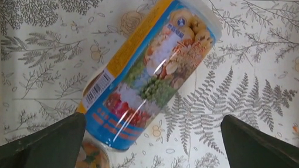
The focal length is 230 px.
Question: Guess how far the can at (x=150, y=72) is from the lens. Report lengths in cm. Just the number.
Answer: 18.3

Question: What gripper opening do I need for the can at (x=150, y=72) in cm? Just the number.
Answer: 6.4

Question: What size is the can at (x=150, y=72) along its longest edge in cm? Just the number.
Answer: 14.1

